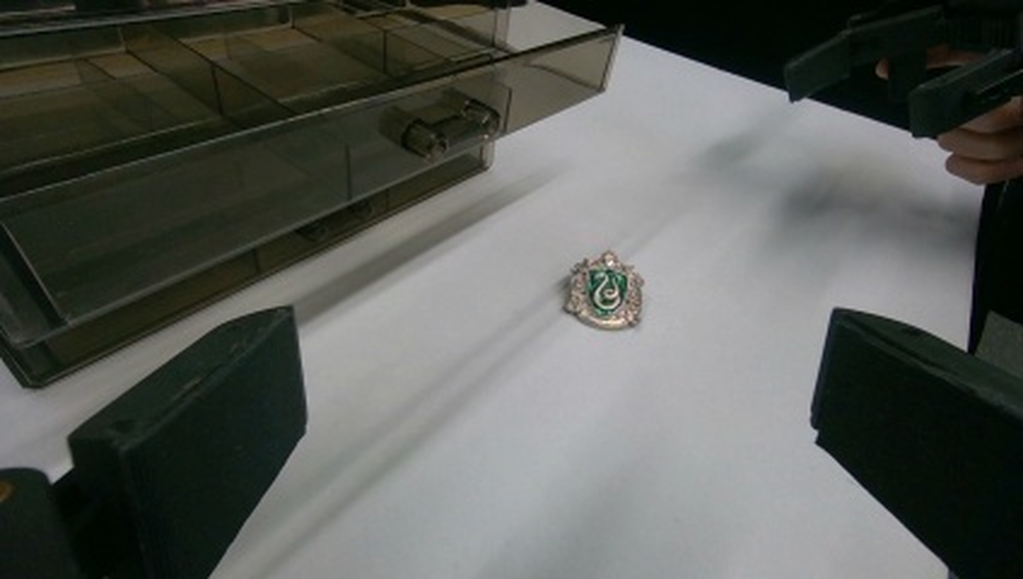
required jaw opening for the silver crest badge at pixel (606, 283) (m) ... 0.033
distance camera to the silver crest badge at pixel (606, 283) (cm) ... 23.7
